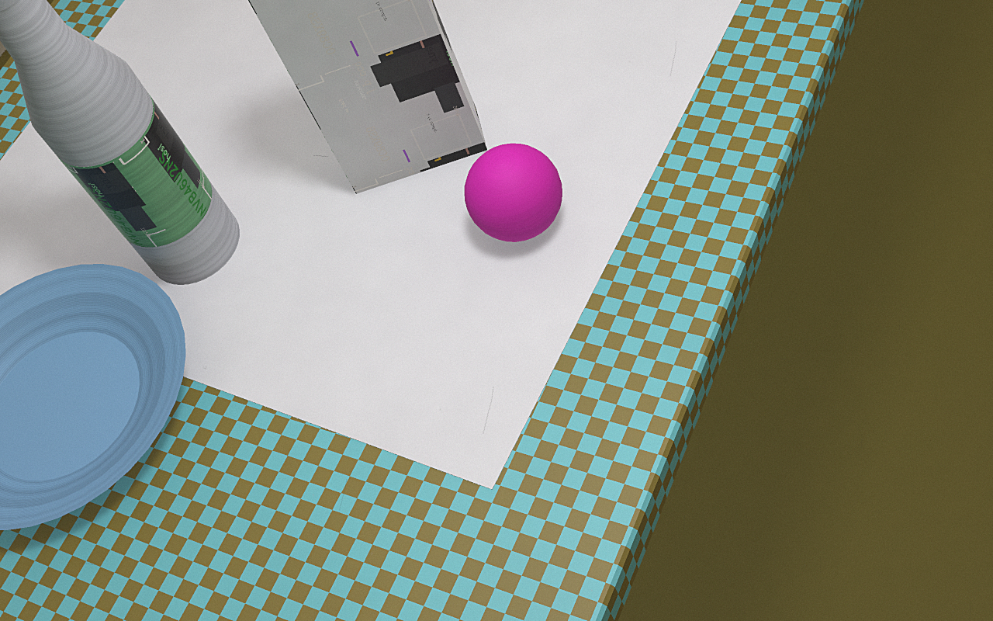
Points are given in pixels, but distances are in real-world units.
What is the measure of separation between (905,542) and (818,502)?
0.337ft

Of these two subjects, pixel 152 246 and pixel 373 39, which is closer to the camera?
pixel 373 39

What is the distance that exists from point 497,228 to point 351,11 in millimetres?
139

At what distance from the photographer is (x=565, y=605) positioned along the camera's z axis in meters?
0.611

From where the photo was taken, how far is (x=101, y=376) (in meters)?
0.754

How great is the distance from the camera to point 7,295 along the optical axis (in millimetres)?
785

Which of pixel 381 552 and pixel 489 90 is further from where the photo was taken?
pixel 489 90

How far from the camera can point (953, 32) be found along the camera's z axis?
176.5 centimetres

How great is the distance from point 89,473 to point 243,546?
10.7cm

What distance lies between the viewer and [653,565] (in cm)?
146.1

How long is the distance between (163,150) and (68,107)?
6.3 centimetres

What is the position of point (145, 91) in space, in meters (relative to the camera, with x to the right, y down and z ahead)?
(-0.191, -0.119, 0.698)

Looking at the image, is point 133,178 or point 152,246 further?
point 152,246

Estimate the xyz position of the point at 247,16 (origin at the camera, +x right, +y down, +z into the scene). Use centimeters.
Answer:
(-17.5, -20.6, 90.4)

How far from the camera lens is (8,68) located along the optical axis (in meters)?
0.942

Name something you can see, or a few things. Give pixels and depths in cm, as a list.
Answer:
- plate (81,385): 75.5 cm

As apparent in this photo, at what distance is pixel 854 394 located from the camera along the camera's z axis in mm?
1512

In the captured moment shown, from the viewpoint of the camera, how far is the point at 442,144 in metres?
0.767
